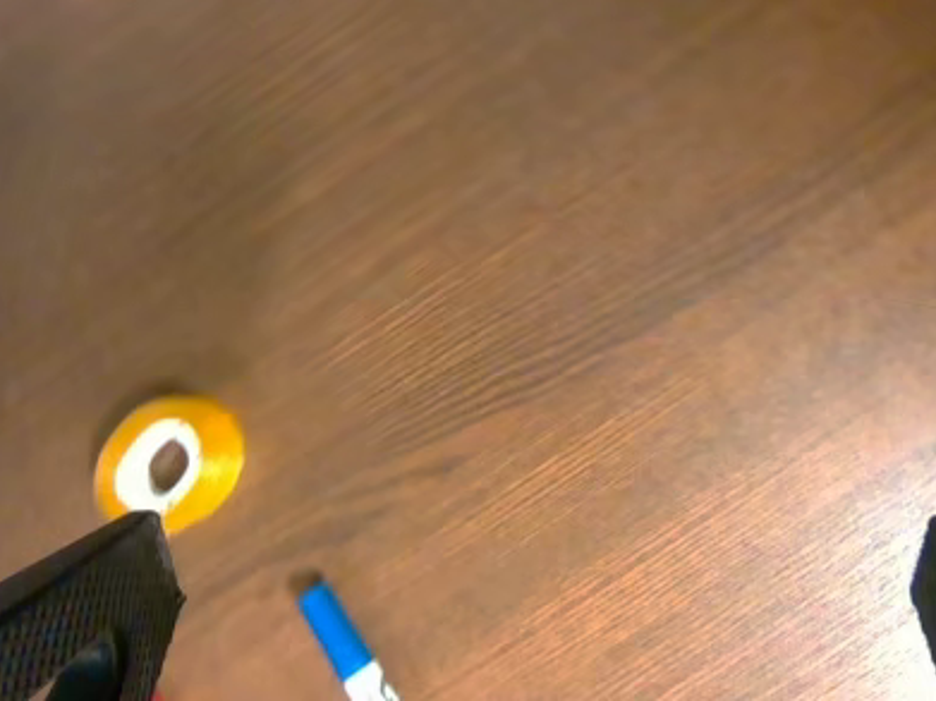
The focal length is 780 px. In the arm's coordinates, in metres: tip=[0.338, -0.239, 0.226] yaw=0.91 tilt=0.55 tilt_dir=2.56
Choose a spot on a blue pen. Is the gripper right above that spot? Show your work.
Blue pen: at (353, 661)
Where the gripper would land: (581, 417)
Gap right in the image ≈ -0.091 m
Gap up in the image ≈ -0.098 m
Image right, in the arm's axes = (cos(yaw), sin(yaw)) = (cos(0.91), sin(0.91)) = (0.614, 0.790)
Image up, in the arm's axes = (-sin(yaw), cos(yaw)) = (-0.790, 0.614)
Move = gap right × image right + gap up × image up = -0.091 × (0.614, 0.790) + (-0.098) × (-0.790, 0.614) = (0.022, -0.132) m
Target = tip + move = (0.338, -0.239) + (0.022, -0.132) = (0.360, -0.371) m
Length of the move = √(0.022² + (-0.132)²) = 0.134 m
Lined up (within 0.02 m)? 0.134 ≥ 0.02, so no
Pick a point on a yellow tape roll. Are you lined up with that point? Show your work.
Yellow tape roll: at (183, 422)
Where the gripper would land: (581, 417)
Gap right in the image ≈ -0.164 m
Gap up in the image ≈ -0.002 m
Image right, in the arm's axes = (cos(yaw), sin(yaw)) = (cos(0.91), sin(0.91)) = (0.614, 0.790)
Image up, in the arm's axes = (-sin(yaw), cos(yaw)) = (-0.790, 0.614)
Move = gap right × image right + gap up × image up = -0.164 × (0.614, 0.790) + (-0.002) × (-0.790, 0.614) = (-0.099, -0.131) m
Target = tip + move = (0.338, -0.239) + (-0.099, -0.131) = (0.239, -0.370) m
Length of the move = √((-0.099)² + (-0.131)²) = 0.164 m
Lined up (within 0.02 m)? 0.164 ≥ 0.02, so no
